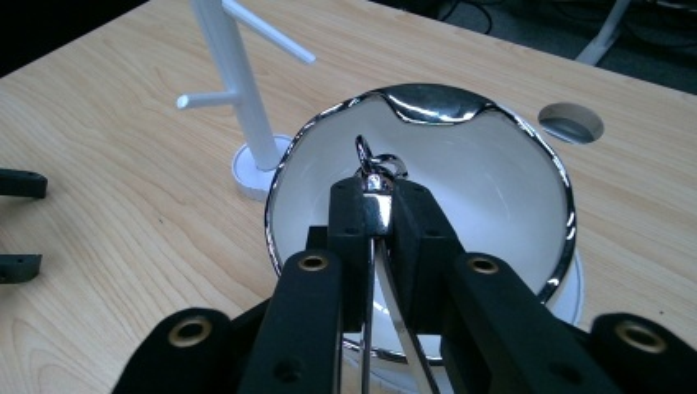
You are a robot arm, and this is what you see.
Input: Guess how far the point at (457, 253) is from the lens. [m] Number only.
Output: 0.078
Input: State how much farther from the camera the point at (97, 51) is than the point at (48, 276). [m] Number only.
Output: 0.177
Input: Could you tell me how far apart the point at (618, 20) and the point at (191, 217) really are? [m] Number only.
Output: 1.536
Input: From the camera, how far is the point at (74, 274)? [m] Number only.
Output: 0.253
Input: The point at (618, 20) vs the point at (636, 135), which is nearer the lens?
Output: point at (636, 135)
